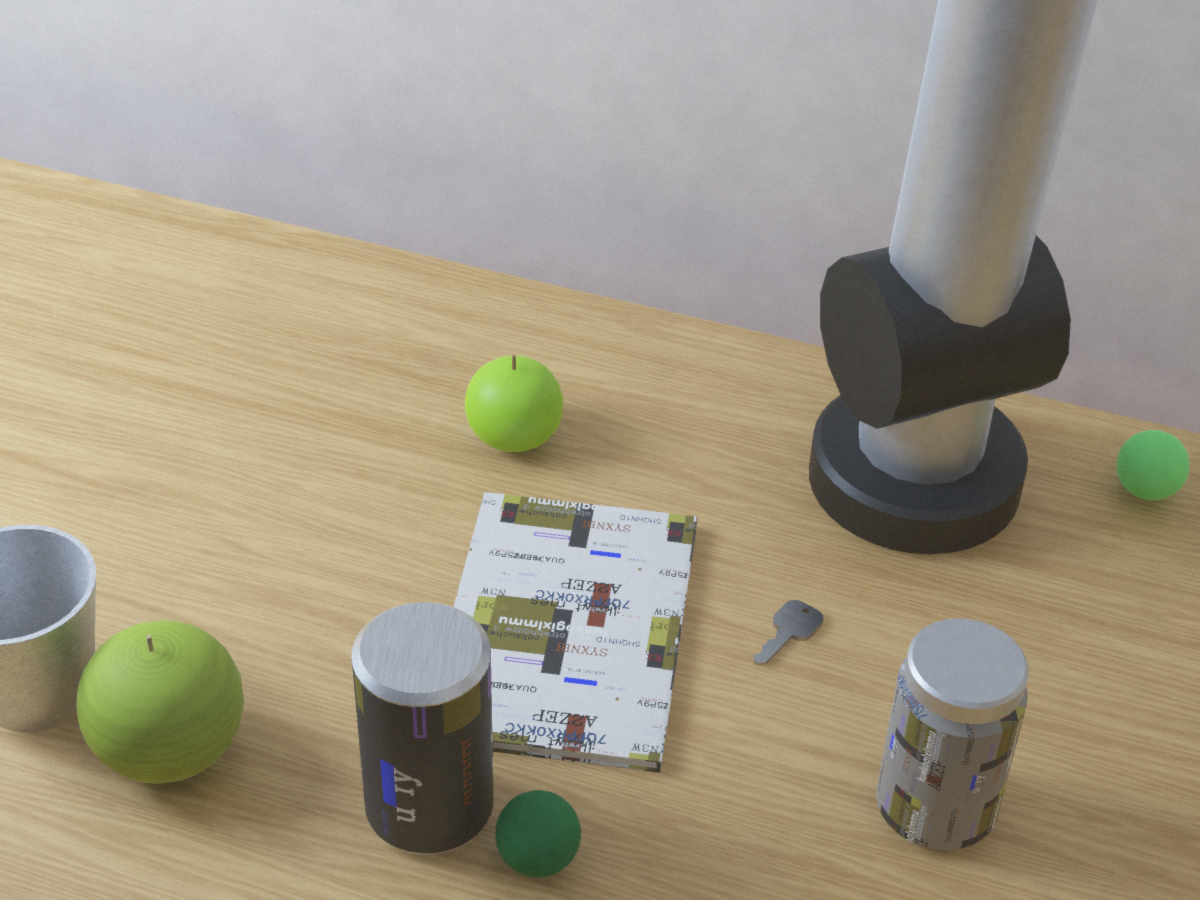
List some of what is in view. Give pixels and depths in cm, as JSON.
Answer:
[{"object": "ball", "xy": [1153, 465], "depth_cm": 116.6}, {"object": "key", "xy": [790, 628], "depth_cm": 110.3}]

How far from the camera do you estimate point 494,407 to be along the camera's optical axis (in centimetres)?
117.6

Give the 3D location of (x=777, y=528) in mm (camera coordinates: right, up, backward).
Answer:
(106, -47, -1168)

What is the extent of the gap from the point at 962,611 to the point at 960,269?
20.6 cm

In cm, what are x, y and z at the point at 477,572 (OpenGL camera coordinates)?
(-7.0, -7.0, -112.2)

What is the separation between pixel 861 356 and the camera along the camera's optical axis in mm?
1102

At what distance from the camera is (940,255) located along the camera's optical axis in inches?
40.88

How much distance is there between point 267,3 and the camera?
140.3cm

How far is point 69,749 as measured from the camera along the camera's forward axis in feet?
3.379

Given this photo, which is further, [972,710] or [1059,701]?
[1059,701]

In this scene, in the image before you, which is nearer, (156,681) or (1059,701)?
(156,681)

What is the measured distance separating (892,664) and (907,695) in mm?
145

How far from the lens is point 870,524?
1.147m

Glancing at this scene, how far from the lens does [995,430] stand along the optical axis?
118.6 centimetres

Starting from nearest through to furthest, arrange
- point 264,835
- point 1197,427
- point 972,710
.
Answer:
point 972,710
point 264,835
point 1197,427

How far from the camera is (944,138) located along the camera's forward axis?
994 mm

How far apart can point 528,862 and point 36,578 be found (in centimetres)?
31.5

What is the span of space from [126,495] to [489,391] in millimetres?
227
